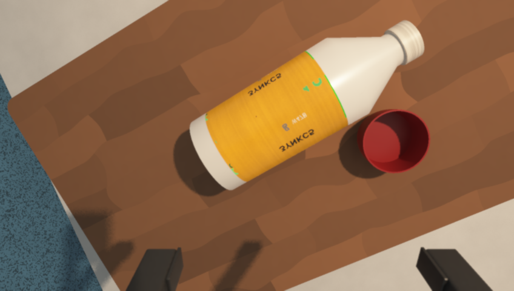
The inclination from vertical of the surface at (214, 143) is 75°.
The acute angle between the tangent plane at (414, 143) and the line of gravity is 7°.
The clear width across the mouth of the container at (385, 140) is 0.051 metres.
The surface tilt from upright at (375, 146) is 90°.
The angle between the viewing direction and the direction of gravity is 11°.
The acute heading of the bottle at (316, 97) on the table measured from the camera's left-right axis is 31°.
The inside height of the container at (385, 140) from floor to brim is 0.027 metres.
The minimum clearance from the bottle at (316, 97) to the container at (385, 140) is 0.009 metres.
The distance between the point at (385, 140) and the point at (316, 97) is 0.105 metres.
